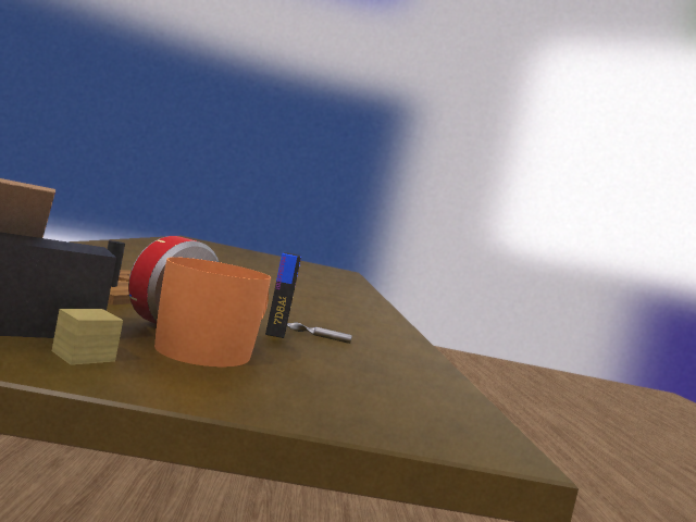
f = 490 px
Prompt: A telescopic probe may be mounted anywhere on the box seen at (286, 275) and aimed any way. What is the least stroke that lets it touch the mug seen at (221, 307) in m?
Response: 0.039 meters

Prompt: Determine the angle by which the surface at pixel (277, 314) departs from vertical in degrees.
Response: 0 degrees

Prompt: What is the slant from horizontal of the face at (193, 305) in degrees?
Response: 88 degrees

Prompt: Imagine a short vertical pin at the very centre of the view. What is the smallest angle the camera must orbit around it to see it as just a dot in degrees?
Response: 87 degrees

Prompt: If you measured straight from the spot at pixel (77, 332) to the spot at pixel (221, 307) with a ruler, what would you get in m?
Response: 0.096 meters

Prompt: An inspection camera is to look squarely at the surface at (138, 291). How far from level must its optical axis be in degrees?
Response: 13 degrees

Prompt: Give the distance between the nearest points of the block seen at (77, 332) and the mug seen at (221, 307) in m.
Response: 0.039 meters

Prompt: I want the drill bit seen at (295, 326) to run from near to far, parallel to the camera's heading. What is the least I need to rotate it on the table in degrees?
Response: 85 degrees

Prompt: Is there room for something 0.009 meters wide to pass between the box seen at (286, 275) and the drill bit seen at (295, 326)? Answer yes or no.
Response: yes

